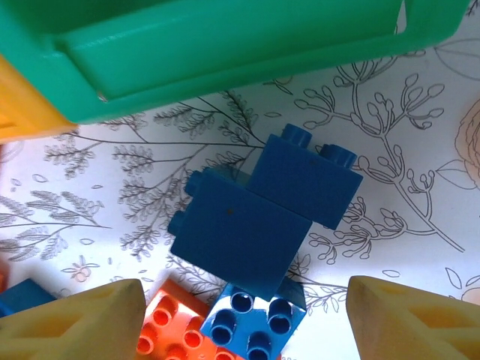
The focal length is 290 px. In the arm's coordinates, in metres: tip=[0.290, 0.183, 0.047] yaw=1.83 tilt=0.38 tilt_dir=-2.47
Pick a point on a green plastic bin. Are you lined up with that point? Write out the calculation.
Green plastic bin: pixel (106, 59)
Going straight down, the gripper lands at: (247, 285)
Gap right in the image ≈ -0.037 m
Gap up in the image ≈ 0.071 m
Image right, in the arm's axes = (cos(yaw), sin(yaw)) = (cos(1.83), sin(1.83)) = (-0.256, 0.967)
Image up, in the arm's axes = (-sin(yaw), cos(yaw)) = (-0.967, -0.256)
Move = gap right · image right + gap up · image up = -0.037 · (-0.256, 0.967) + 0.071 · (-0.967, -0.256) = (-0.059, -0.054) m
Target = tip + move = (0.290, 0.183) + (-0.059, -0.054) = (0.231, 0.129) m
Length of the move = √((-0.059)² + (-0.054)²) = 0.080 m
Lined up (within 0.02 m)? 0.080 ≥ 0.02, so no
